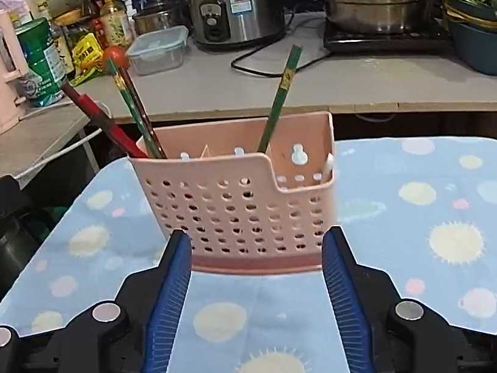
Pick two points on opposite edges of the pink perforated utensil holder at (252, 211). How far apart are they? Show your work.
Actual span: about 15.9 cm
Opposite edges: (229, 120), (243, 273)
Span in pixels = sqrt((243 - 229)^2 + (273 - 120)^2) = 154 px
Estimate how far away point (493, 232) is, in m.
0.349
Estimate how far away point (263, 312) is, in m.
0.332
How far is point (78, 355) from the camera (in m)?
0.061
